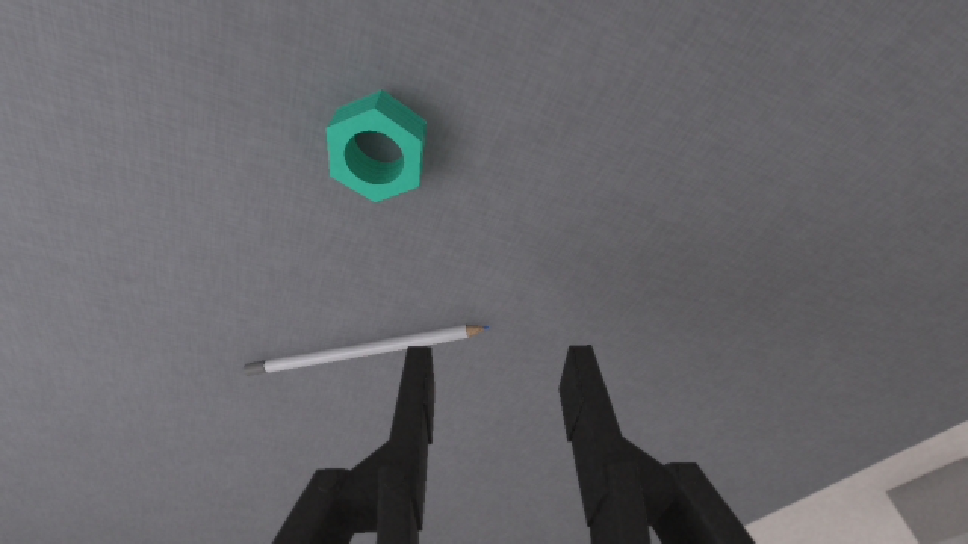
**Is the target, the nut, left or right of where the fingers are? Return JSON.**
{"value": "left"}

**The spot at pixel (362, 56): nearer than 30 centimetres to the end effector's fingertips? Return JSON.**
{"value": true}

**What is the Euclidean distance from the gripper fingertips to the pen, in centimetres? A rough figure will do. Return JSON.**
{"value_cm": 13}

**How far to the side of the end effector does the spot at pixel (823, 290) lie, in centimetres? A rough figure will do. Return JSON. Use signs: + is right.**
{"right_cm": 17}

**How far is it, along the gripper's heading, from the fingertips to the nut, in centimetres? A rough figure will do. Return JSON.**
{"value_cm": 7}

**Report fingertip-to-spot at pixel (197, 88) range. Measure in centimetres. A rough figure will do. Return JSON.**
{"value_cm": 14}

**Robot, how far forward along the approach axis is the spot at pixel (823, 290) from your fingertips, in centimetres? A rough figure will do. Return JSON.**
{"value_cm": 7}

